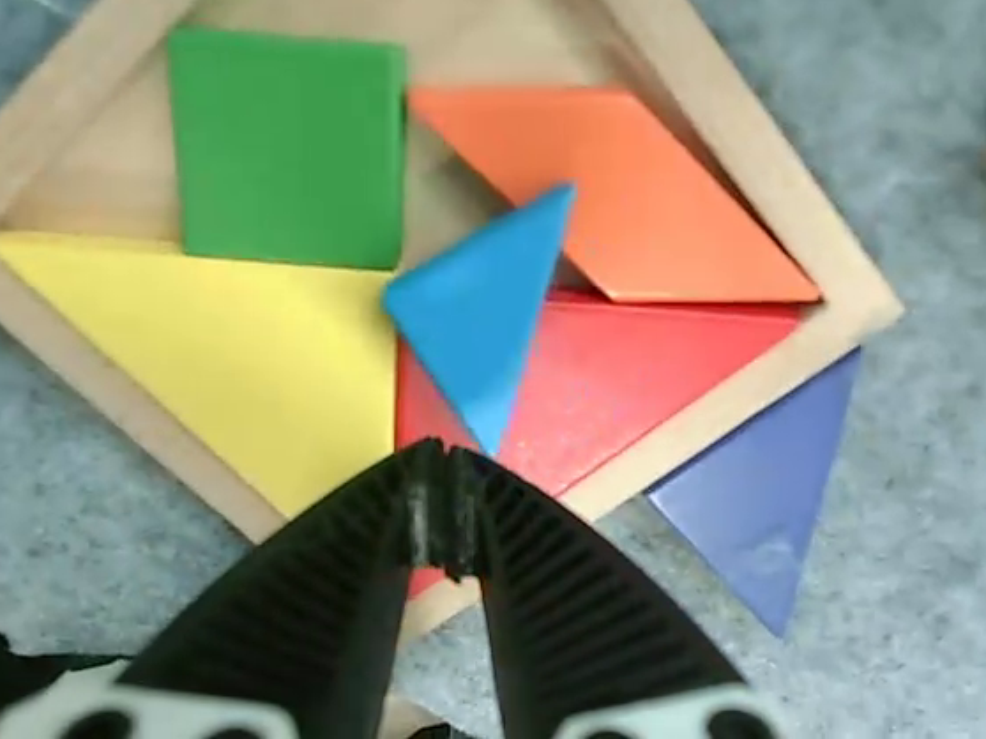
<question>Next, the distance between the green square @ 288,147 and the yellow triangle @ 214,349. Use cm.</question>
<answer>3.8 centimetres</answer>
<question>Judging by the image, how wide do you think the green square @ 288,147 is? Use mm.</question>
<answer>36 millimetres</answer>
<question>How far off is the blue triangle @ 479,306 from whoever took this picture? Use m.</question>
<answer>0.124 metres</answer>
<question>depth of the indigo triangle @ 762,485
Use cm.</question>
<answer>14.8 centimetres</answer>
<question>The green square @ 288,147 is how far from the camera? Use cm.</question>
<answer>12.4 centimetres</answer>
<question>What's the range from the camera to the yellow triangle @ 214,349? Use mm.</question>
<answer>137 millimetres</answer>
